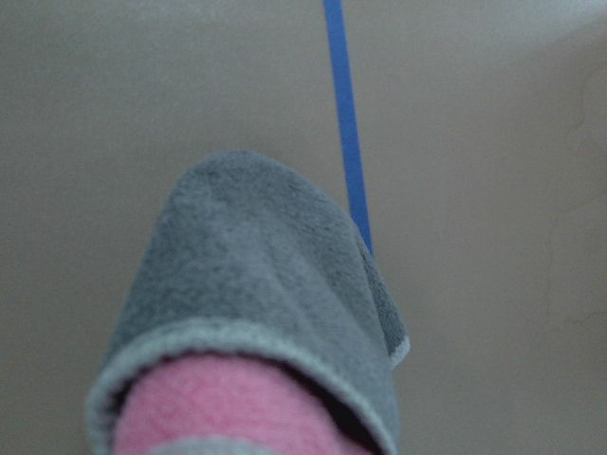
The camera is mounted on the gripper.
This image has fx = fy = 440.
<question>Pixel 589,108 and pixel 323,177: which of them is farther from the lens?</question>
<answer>Pixel 589,108, I'd say.</answer>
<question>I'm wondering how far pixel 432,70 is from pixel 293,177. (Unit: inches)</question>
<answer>Approximately 5.8 inches.</answer>
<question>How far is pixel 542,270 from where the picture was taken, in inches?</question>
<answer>Depth: 10.9 inches.</answer>
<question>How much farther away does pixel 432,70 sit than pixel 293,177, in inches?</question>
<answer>About 4.0 inches.</answer>
